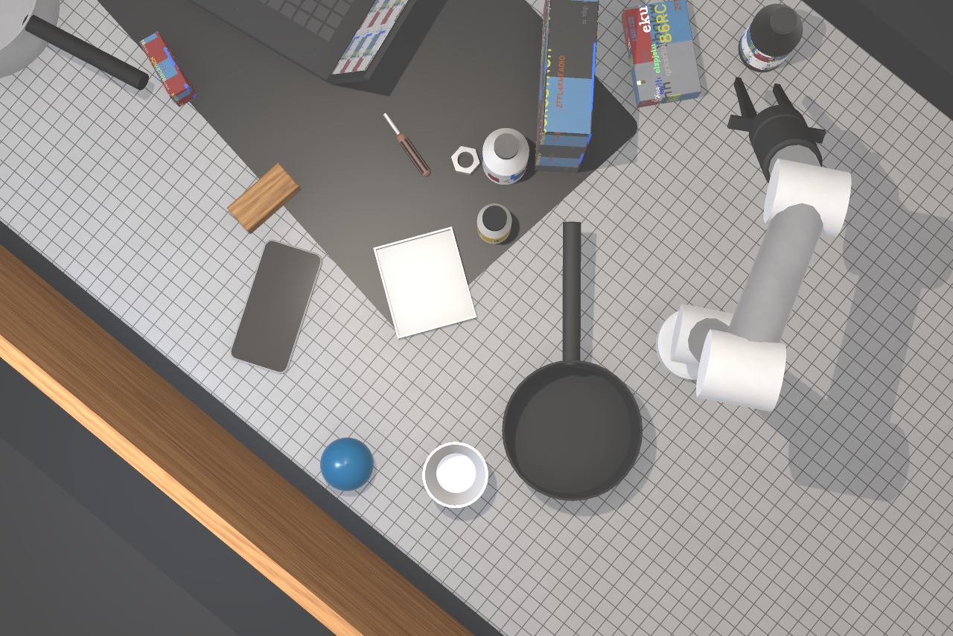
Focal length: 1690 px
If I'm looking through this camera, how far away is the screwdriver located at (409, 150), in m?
2.14m.
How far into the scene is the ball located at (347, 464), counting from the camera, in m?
2.07m.
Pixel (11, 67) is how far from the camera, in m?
2.13m.
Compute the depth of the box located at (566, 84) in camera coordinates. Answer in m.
1.87m.
